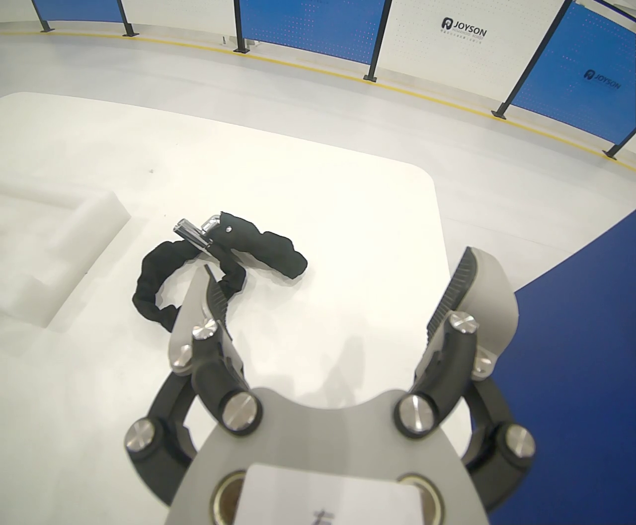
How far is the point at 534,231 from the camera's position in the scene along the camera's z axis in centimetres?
143.6

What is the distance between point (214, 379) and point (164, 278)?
240mm

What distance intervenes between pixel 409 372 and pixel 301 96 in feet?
8.273

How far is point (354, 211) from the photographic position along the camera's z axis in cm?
37.9

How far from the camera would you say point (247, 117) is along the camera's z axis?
1.853 meters

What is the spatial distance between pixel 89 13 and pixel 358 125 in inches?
147.96

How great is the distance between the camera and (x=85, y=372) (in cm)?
20.4

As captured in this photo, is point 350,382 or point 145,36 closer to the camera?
point 350,382

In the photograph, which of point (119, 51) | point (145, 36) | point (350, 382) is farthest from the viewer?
point (145, 36)

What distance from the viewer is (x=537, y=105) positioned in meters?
2.430

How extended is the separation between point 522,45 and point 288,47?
2409 millimetres

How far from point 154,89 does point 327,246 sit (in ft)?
8.546

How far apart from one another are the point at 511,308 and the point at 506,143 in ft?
9.315

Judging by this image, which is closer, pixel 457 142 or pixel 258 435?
pixel 258 435

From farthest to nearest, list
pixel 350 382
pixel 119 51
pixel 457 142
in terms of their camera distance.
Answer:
pixel 119 51
pixel 457 142
pixel 350 382

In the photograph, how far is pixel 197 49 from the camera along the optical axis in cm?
264.1

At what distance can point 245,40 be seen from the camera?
8.778ft

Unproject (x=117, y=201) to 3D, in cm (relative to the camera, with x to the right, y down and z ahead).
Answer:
(-25.9, -6.5, 29.2)

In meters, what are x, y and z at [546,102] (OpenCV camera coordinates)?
(2.436, -1.609, 2.385)

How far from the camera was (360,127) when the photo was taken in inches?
77.17

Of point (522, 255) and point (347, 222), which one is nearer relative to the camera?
point (347, 222)

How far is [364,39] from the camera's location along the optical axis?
2.421 metres

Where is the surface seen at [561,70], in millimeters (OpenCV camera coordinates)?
(2397, -1808, 2126)
